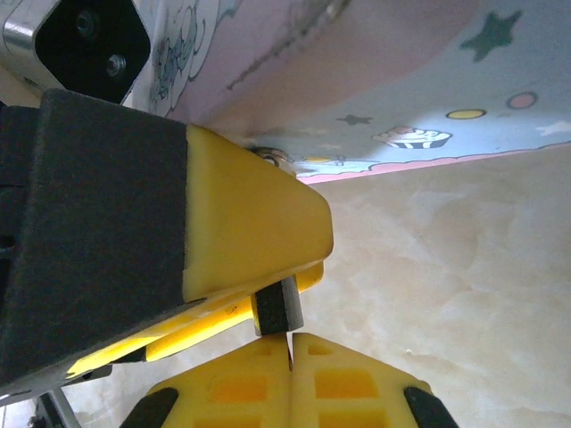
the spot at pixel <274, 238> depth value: 0.077 metres
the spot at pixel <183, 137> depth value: 0.071 metres
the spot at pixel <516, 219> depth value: 0.121 metres
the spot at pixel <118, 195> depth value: 0.062 metres
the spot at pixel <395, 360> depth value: 0.147 metres
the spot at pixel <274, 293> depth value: 0.090 metres
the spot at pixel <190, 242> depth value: 0.064 metres
